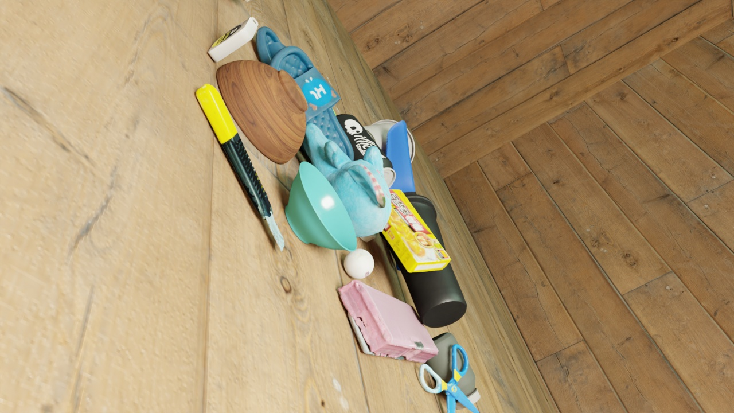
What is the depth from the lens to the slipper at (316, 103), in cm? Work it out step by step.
Edges: (284, 48), (353, 159)
Physical size across the view ≈ 20.2 cm
Apparent size = √((353 − 284)² + (159 − 48)²) = 131 px
Focal length ≈ 530 px
Depth = focal length × physical size ÷ apparent size = 530 × 20.2 ÷ 131 = 81.7 cm
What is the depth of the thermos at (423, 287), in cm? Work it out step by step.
Edges: (405, 193), (448, 325)
Physical size across the view ≈ 22.4 cm
Apparent size = √((448 − 405)² + (325 − 193)²) = 139 px
Depth = focal length × physical size ÷ apparent size = 530 × 22.4 ÷ 139 = 85.4 cm
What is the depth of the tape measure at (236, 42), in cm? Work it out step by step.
Edges: (209, 55), (258, 23)
Physical size across the view ≈ 7.5 cm
Apparent size = √((258 − 209)² + (55 − 23)²) = 59 px
Depth = focal length × physical size ÷ apparent size = 530 × 7.5 ÷ 59 = 67.4 cm
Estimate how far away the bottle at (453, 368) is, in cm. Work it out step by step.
Edges: (443, 332), (473, 412)
Physical size across the view ≈ 13.3 cm
Apparent size = √((473 − 443)² + (412 − 332)²) = 85 px
Depth = focal length × physical size ÷ apparent size = 530 × 13.3 ÷ 85 = 82.9 cm
